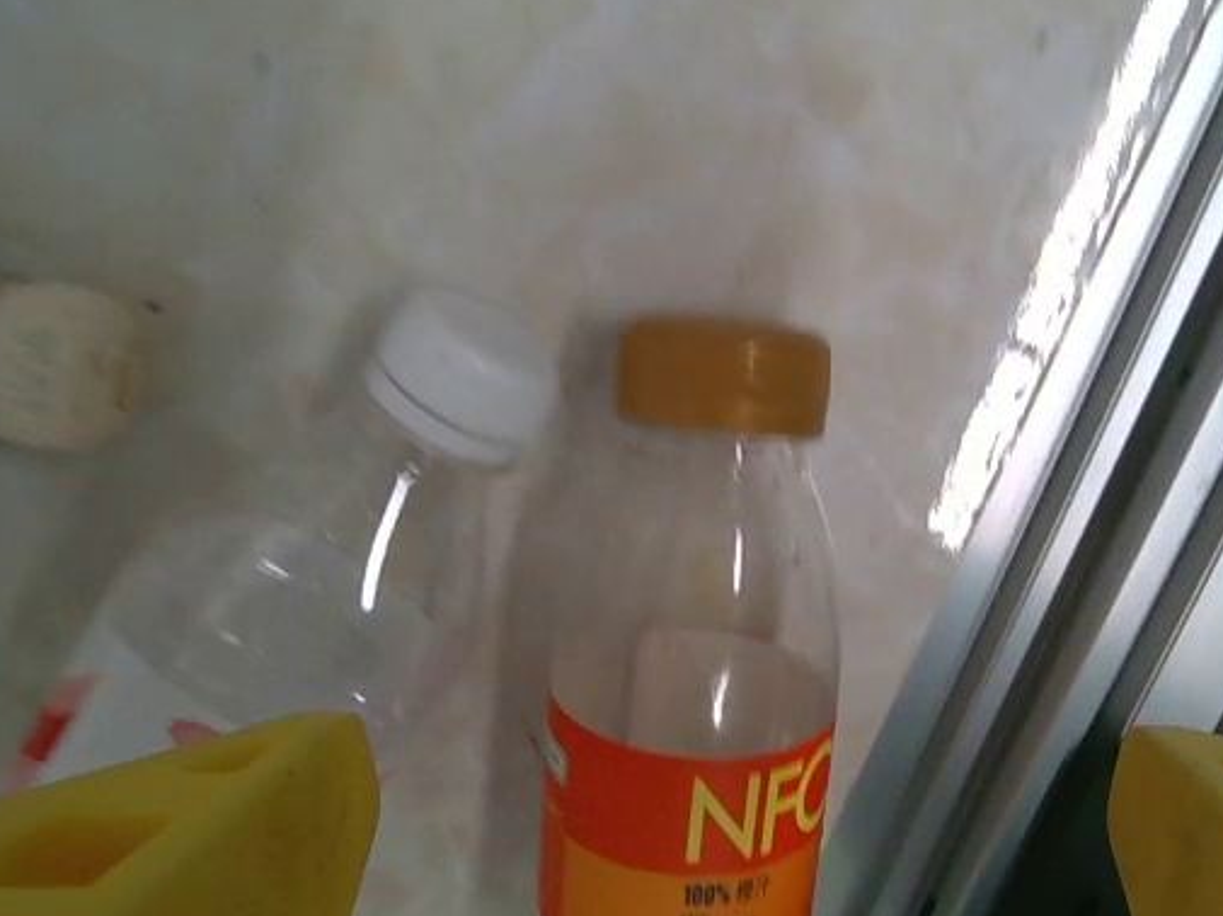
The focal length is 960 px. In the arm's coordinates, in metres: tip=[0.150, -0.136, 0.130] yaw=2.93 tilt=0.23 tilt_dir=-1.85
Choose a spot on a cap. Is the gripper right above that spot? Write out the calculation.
Cap: pixel (701, 374)
Where the gripper would land: (736, 473)
Gap right in the image ≈ -0.006 m
Gap up in the image ≈ 0.025 m
Image right, in the arm's axes = (cos(yaw), sin(yaw)) = (cos(2.93), sin(2.93)) = (-0.978, 0.210)
Image up, in the arm's axes = (-sin(yaw), cos(yaw)) = (-0.210, -0.978)
Move = gap right × image right + gap up × image up = -0.006 × (-0.978, 0.210) + 0.025 × (-0.210, -0.978) = (0.001, -0.026) m
Target = tip + move = (0.150, -0.136) + (0.001, -0.026) = (0.151, -0.162) m
Distance to move = √(0.001² + (-0.026)²) = 0.026 m
Lined up (within 0.02 m)? 0.026 ≥ 0.02, so no
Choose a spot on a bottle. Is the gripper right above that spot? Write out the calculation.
Bottle: pixel (320, 587)
Where the gripper would land: (736, 473)
Gap right in the image ≈ -0.093 m
Gap up in the image ≈ -0.030 m
Image right, in the arm's axes = (cos(yaw), sin(yaw)) = (cos(2.93), sin(2.93)) = (-0.978, 0.210)
Image up, in the arm's axes = (-sin(yaw), cos(yaw)) = (-0.210, -0.978)
Move = gap right × image right + gap up × image up = -0.093 × (-0.978, 0.210) + (-0.030) × (-0.210, -0.978) = (0.097, 0.010) m
Target = tip + move = (0.150, -0.136) + (0.097, 0.010) = (0.247, -0.126) m
Distance to move = √(0.097² + 0.010²) = 0.098 m
Lined up (within 0.02 m)? 0.098 ≥ 0.02, so no
